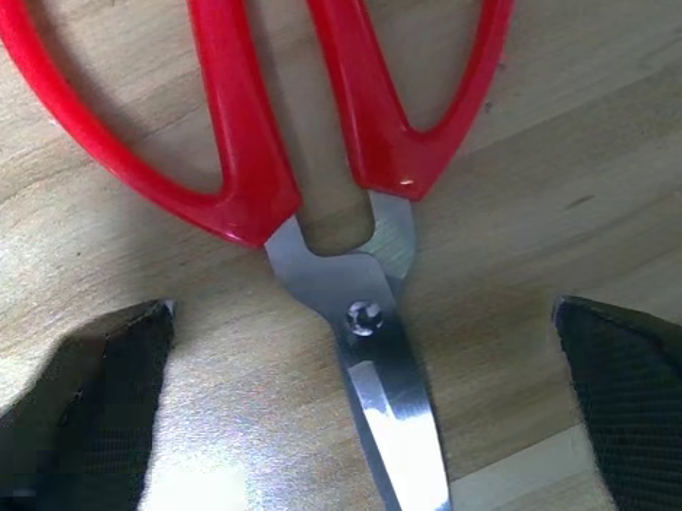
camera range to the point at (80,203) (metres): 0.097
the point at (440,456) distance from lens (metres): 0.108
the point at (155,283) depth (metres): 0.100
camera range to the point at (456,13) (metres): 0.104
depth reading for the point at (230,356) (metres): 0.105
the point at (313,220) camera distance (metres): 0.103
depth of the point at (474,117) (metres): 0.105
